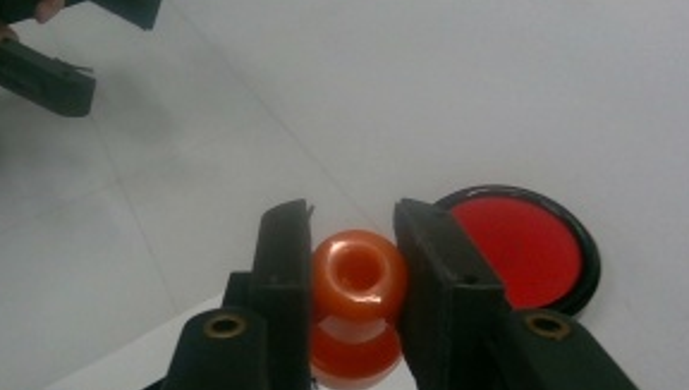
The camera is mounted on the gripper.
I'm wondering how far the spot at pixel x=391, y=5 is from the spot at pixel x=539, y=75.
A) 4.9 in B) 7.1 in
A) 4.9 in
distance from camera to the spot at pixel x=678, y=317?
A) 0.9 in B) 3.6 in C) 1.8 in D) 7.5 in
D) 7.5 in
What is the direct line distance between the spot at pixel x=678, y=317 and the spot at pixel x=513, y=135?
A) 1.3 in B) 4.4 in C) 2.4 in
B) 4.4 in
farther from camera: the spot at pixel x=513, y=135 than the spot at pixel x=644, y=269?
A) No B) Yes
B) Yes
Depth to the spot at pixel x=539, y=75, please.
A) 11.9 in B) 5.1 in C) 7.8 in D) 3.4 in
A) 11.9 in
Is the spot at pixel x=13, y=195 less than 6.6 in from the camera?
A) No B) Yes
A) No
